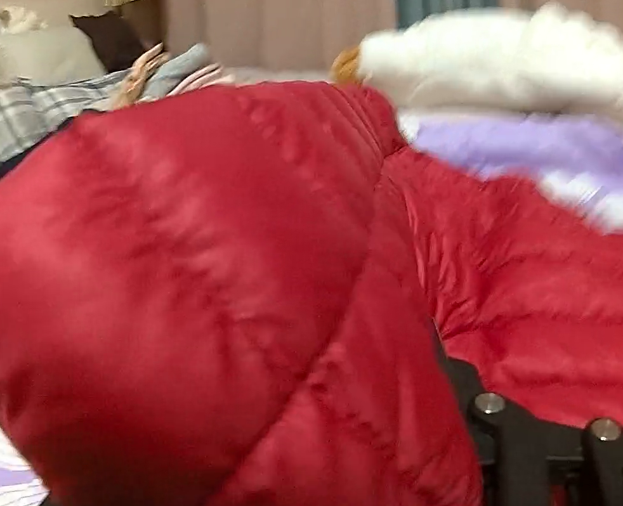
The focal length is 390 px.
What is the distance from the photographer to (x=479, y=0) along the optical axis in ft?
3.19

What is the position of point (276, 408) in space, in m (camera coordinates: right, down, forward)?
(-0.006, 0.025, 0.059)

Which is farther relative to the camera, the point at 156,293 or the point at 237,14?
the point at 237,14

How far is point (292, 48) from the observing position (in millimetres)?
1298

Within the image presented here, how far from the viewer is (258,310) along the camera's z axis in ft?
0.22

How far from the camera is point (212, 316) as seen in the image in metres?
0.06

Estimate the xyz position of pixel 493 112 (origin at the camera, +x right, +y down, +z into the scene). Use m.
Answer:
(0.278, -0.219, 0.532)

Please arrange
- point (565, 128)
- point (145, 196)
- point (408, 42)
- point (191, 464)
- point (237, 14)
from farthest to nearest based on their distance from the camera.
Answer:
1. point (237, 14)
2. point (408, 42)
3. point (565, 128)
4. point (145, 196)
5. point (191, 464)

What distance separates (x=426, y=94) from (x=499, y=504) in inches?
24.99

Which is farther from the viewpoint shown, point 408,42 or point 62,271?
point 408,42

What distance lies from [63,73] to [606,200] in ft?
4.70

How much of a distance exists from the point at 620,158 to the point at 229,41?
140.3cm

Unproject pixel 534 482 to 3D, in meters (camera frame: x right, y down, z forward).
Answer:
(0.038, 0.042, 0.053)

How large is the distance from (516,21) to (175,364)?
0.71 m

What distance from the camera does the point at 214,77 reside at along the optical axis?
73.5cm

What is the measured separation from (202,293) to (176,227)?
0.045ft

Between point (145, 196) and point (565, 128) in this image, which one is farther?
point (565, 128)

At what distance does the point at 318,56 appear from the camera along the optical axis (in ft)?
4.21

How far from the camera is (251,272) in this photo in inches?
2.79

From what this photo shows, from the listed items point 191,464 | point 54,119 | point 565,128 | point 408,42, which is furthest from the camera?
point 54,119

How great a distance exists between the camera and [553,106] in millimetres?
473

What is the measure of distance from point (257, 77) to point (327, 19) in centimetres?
32.4

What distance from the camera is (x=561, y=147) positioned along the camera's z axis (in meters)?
0.44
